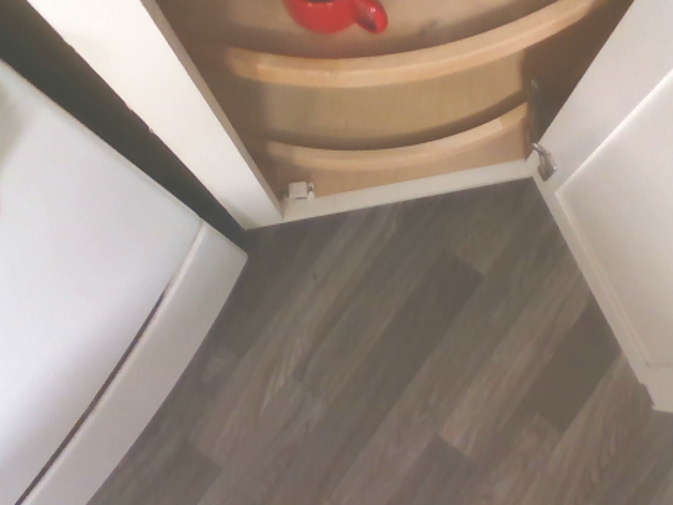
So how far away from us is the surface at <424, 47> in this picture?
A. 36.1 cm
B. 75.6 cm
B. 75.6 cm
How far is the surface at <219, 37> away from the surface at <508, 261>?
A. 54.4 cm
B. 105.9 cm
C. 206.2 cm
A. 54.4 cm
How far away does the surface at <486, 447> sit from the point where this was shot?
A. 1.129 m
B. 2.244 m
A. 1.129 m
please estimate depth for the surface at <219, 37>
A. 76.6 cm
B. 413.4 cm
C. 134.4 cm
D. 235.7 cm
A. 76.6 cm
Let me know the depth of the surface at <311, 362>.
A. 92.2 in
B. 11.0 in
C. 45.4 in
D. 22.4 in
C. 45.4 in
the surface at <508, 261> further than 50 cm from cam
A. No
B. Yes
B. Yes
